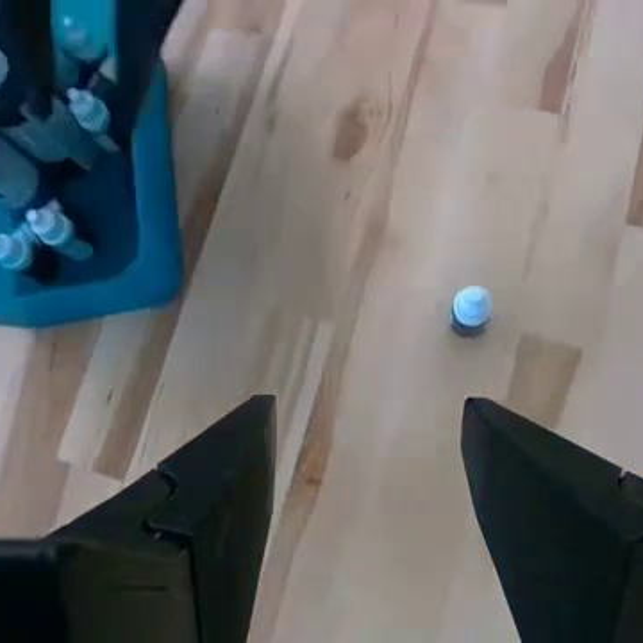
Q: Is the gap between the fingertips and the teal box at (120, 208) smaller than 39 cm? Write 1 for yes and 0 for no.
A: 1
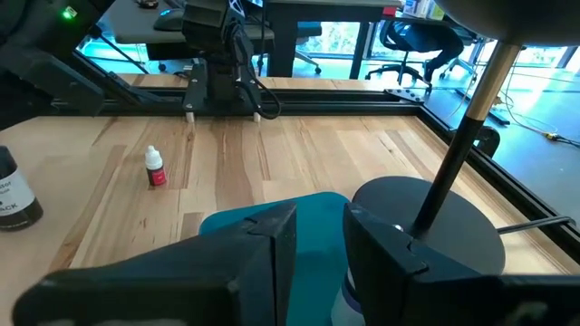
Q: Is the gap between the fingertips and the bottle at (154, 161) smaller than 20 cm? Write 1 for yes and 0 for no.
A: 0
